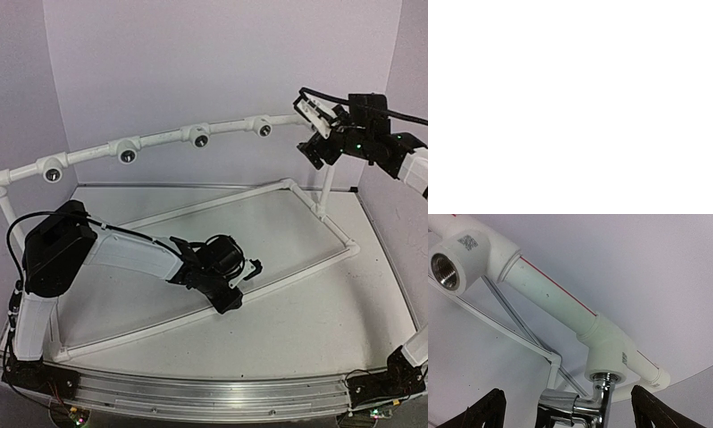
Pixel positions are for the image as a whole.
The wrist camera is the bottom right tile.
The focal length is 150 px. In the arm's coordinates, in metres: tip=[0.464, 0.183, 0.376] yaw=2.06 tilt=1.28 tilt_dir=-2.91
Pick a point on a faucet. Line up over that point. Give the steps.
Faucet: at (581, 406)
Spot straight below the gripper: (478, 413)
Error right in the picture ~ 0.032 m
Error up in the picture ~ 0.000 m
Picture right, in the arm's axes = (cos(yaw), sin(yaw)) = (cos(2.06), sin(2.06)) = (-0.470, 0.883)
Picture up, in the arm's axes = (-sin(yaw), cos(yaw)) = (-0.883, -0.470)
Move = error right * picture right + error up * picture up = 0.032 * (-0.470, 0.883) + 0.000 * (-0.883, -0.470) = (-0.015, 0.028) m
Target = tip + move = (0.464, 0.183) + (-0.015, 0.028) = (0.449, 0.211) m
Length of the move = sqrt((-0.015)**2 + 0.028**2) = 0.032 m
Lined up already (within 0.02 m)? 0.032 >= 0.02, so no
